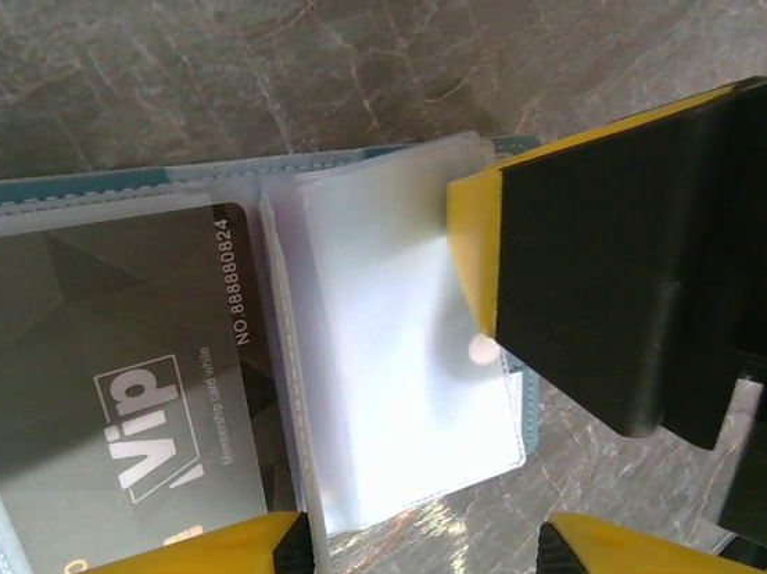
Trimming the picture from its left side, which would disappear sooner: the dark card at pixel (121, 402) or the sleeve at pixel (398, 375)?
The dark card
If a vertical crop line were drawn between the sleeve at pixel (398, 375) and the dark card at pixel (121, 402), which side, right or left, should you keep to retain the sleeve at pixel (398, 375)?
Right
